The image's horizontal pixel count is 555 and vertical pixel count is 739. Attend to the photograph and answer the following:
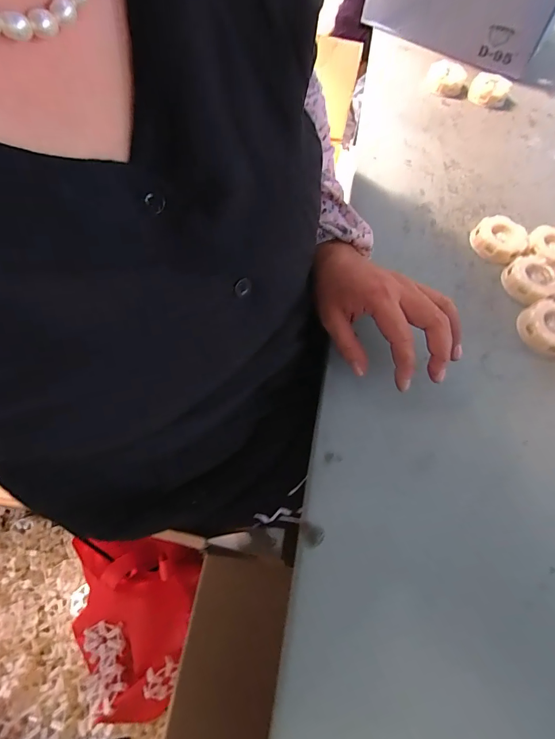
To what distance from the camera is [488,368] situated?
14.02 inches

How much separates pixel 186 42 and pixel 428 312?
0.237 meters

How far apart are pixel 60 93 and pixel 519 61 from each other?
783mm

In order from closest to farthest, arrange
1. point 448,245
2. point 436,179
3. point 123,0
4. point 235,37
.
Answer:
point 123,0 → point 235,37 → point 448,245 → point 436,179

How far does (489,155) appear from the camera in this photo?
1.728 ft

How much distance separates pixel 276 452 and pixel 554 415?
267mm

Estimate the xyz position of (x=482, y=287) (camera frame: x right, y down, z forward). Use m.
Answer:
(0.237, -0.094, 0.399)

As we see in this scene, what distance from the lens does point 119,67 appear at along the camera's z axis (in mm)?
162

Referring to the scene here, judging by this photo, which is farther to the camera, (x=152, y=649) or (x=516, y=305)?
(x=152, y=649)

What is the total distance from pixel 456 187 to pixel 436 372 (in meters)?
0.332

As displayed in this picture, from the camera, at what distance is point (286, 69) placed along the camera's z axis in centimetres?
20.7

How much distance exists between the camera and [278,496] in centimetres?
34.3

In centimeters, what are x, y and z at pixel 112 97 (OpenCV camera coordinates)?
(-7.8, -12.8, 16.5)

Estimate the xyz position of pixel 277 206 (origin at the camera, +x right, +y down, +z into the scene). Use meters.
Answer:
(0.000, -0.106, 0.226)

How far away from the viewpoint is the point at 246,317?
0.230m

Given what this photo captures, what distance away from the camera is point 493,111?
0.565 metres

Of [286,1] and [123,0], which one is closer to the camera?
[123,0]

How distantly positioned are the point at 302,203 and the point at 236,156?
70mm

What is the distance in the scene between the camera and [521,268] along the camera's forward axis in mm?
390

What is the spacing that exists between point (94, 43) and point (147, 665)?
0.704 meters

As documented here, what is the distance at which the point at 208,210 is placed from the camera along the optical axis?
19.1 centimetres

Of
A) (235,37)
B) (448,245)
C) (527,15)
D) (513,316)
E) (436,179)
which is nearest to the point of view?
(235,37)
